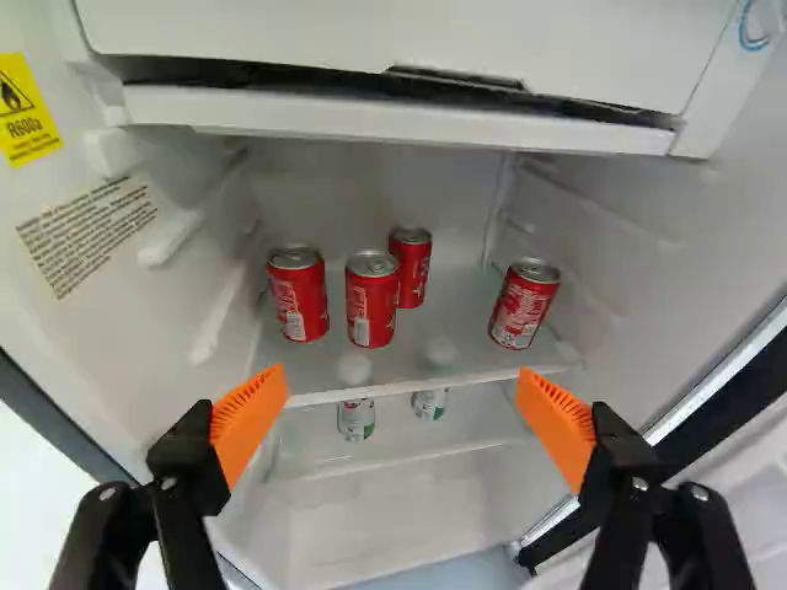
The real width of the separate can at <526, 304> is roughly 5.7cm.
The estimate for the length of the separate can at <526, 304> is 11.2cm.
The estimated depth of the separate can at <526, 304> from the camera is 32.3cm.
